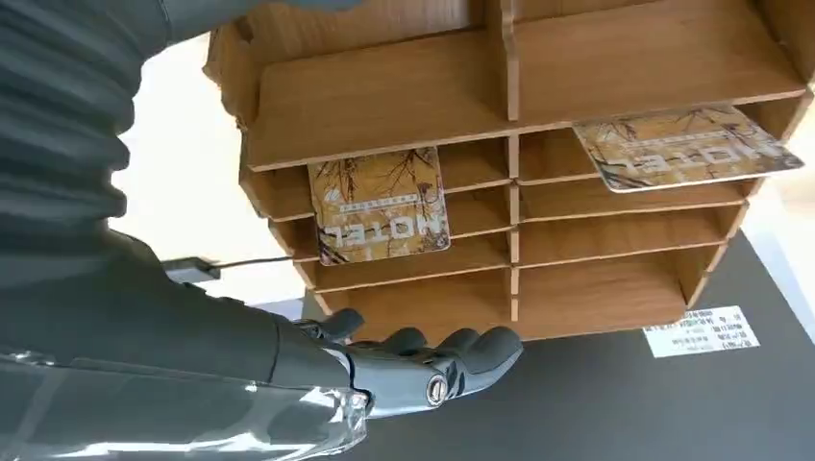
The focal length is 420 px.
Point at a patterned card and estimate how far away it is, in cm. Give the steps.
Location: (378, 192)
Endpoints: (316, 216), (443, 197)
Apparent size = √((443 - 316)² + (216 - 197)²) = 128 px
Actual size ≈ 5.2 cm
Distance from the camera = focal length × actual size / apparent size = 420 × 5.2 / 128 = 17.1 cm
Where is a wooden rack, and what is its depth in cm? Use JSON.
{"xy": [471, 77], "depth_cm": 15.9}
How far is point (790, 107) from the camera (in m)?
0.15
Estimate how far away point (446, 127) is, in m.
0.15
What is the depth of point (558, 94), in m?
0.15
